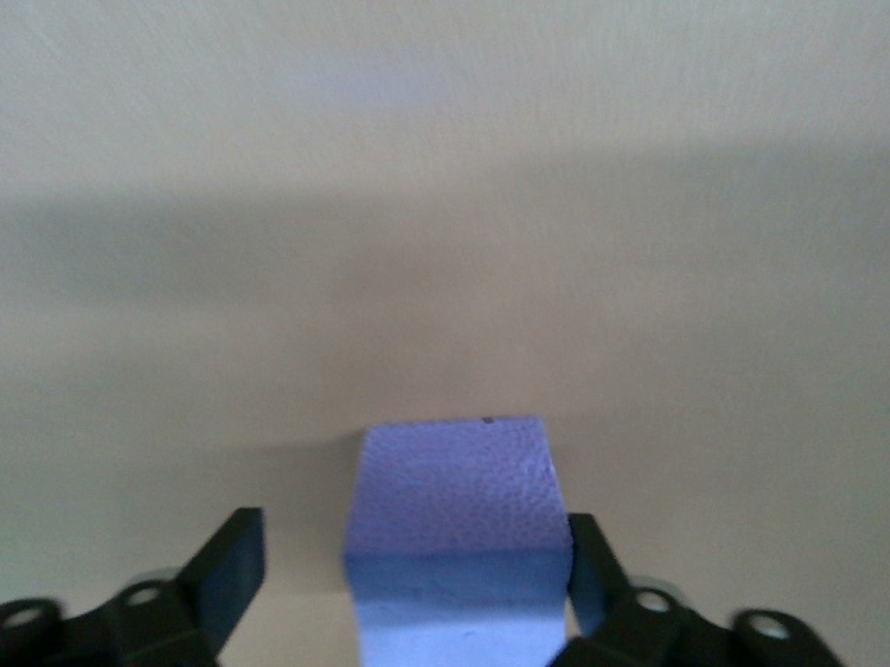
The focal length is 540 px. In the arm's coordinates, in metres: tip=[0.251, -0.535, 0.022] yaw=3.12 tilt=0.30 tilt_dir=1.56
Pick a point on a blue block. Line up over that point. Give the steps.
Blue block: at (459, 555)
Spot straight below the gripper: (415, 543)
Error right in the picture ~ 0.014 m
Error up in the picture ~ 0.020 m (measured in the arm's xy plane; from this camera angle, the point appears below the landing spot)
Picture right, in the arm's axes = (cos(yaw), sin(yaw)) = (cos(3.12), sin(3.12)) = (-1.000, 0.022)
Picture up, in the arm's axes = (-sin(yaw), cos(yaw)) = (-0.022, -1.000)
Move = error right * picture right + error up * picture up = 0.014 * (-1.000, 0.022) + 0.020 * (-0.022, -1.000) = (-0.014, -0.020) m
Target = tip + move = (0.251, -0.535) + (-0.014, -0.020) = (0.237, -0.555) m
Length of the move = sqrt((-0.014)**2 + (-0.020)**2) = 0.024 m
Lined up before moving (within 0.02 m)? 0.024 >= 0.02, so no
